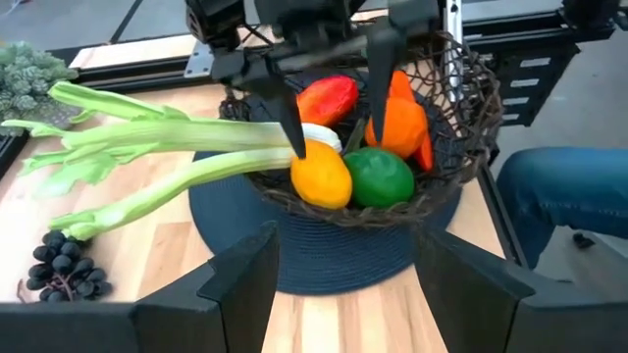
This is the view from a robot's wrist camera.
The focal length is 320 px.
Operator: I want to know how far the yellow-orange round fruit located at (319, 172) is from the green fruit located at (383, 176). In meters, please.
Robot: 0.070 m
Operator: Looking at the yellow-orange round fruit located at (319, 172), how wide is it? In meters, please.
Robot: 0.065 m
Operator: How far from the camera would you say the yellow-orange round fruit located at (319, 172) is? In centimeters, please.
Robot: 32.3 cm
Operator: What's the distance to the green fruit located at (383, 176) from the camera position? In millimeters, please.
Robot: 338 mm
